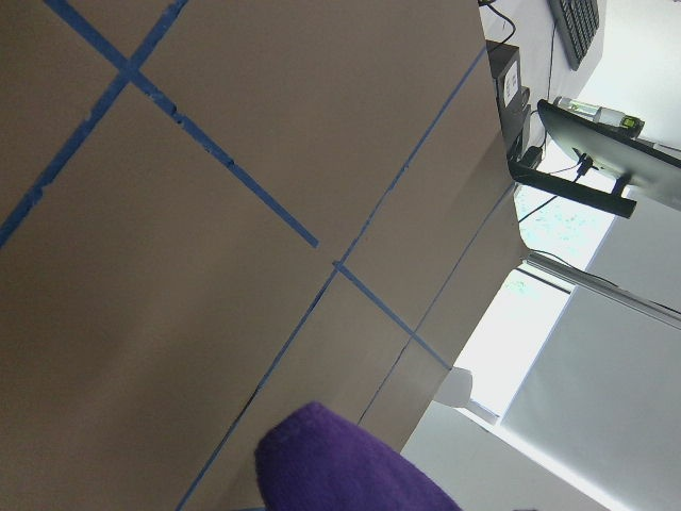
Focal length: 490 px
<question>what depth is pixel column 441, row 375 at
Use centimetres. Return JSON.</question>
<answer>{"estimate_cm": 131.8}</answer>
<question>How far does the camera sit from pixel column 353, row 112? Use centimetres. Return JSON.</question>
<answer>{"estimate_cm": 57.2}</answer>
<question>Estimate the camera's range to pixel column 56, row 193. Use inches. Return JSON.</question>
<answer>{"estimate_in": 13.9}</answer>
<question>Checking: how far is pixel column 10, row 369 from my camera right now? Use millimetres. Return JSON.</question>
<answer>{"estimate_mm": 383}</answer>
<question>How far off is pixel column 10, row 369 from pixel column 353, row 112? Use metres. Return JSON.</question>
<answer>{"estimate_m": 0.418}</answer>
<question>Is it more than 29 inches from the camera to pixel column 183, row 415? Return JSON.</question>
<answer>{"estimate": false}</answer>
